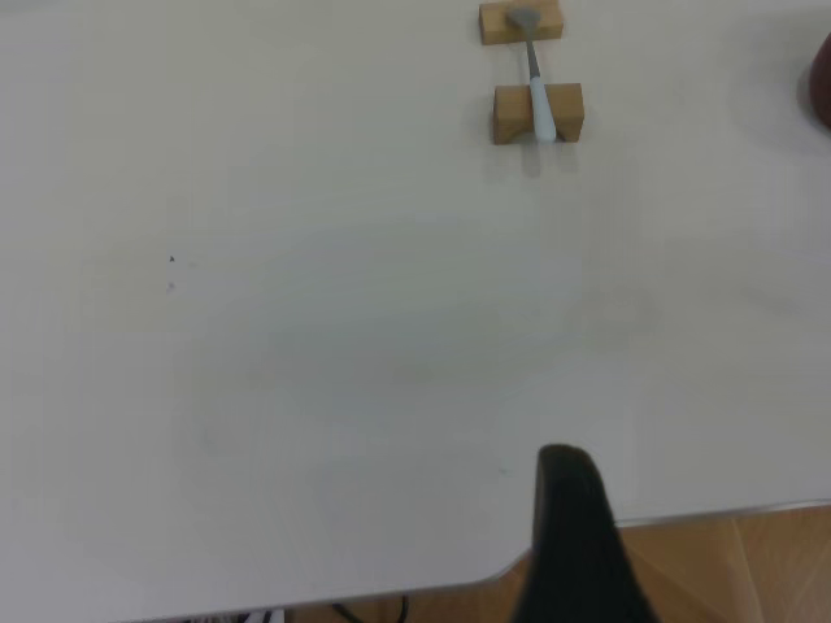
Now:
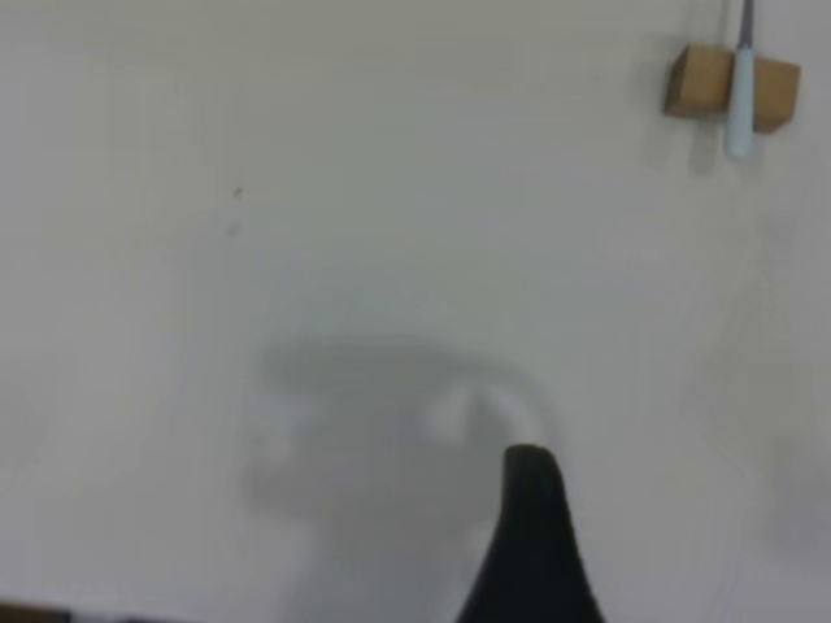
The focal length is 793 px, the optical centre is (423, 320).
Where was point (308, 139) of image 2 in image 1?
[222, 215]
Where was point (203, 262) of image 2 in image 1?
[145, 320]
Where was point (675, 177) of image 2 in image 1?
[515, 184]
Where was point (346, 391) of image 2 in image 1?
[283, 392]
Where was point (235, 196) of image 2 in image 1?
[167, 266]
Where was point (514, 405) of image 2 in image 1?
[430, 372]
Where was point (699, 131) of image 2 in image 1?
[524, 152]
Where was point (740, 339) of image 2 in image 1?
[598, 283]
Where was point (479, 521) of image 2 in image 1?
[420, 472]
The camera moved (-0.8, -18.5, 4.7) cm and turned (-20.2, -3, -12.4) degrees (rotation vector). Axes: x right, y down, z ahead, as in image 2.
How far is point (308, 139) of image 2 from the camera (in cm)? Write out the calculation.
In image 1: (222, 215)
Lens distortion: small
Corrected for the turn = (222, 215) rotated by (20.2, 3, 12.4) degrees = (306, -135)
Parallax in y = -135 − 139 = -274 px
Pixels from centre = -135 − 320 = -455 px
Depth = (focal length × move down − pixels from centre × move ahead) ÷ parallax = (793 × (-18.5) − (-455) × 4.7) ÷ (-274) = (-14670.5 − (-2138.5)) ÷ (-274) = -12532 ÷ (-274) = 45.7 cm
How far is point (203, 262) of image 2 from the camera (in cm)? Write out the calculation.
In image 1: (145, 320)
Lens distortion: small
Corrected for the turn = (145, 320) rotated by (20.2, 3, 12.4) degrees = (210, -28)
Parallax in y = -28 − 262 = -290 px
Pixels from centre = -28 − 320 = -348 px
Depth = (focal length × move down − pixels from centre × move ahead) ÷ parallax = (793 × (-18.5) − (-348) × 4.7) ÷ (-290) = (-14670.5 − (-1635.6)) ÷ (-290) = -13034.9 ÷ (-290) = 44.9 cm
